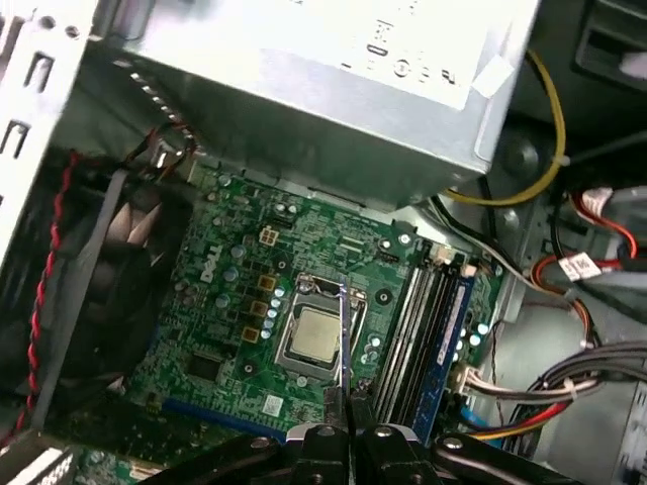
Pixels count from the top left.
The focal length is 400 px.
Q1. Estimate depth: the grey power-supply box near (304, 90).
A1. ~13.9 cm.

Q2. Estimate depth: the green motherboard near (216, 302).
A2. ~26.8 cm.

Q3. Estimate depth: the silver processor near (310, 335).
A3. ~27.3 cm.

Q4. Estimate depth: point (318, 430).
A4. ~11.7 cm.

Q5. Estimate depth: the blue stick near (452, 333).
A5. ~26.0 cm.

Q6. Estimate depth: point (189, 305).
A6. ~27.3 cm.

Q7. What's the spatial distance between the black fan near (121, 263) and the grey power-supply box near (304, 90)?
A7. ~10.1 cm.

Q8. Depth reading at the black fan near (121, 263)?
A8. ~16.4 cm.

